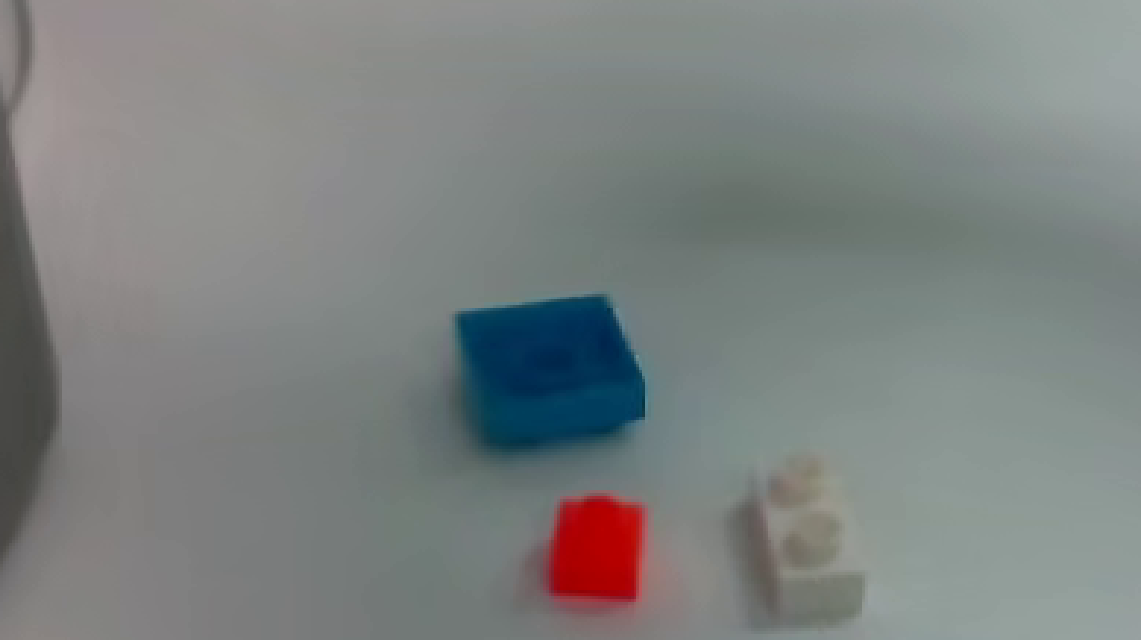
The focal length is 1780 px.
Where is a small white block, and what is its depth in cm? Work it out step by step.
Location: (813, 547)
Edges: (794, 460), (826, 621)
Size in pixels = sqrt((826 - 794)**2 + (621 - 460)**2) = 164 px
True size ~ 3.1 cm
Depth = focal length * true size / size in pixels = 1780 * 3.1 / 164 = 33.6 cm
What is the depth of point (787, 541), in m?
0.315
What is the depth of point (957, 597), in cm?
32.0
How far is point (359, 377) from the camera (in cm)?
36.2
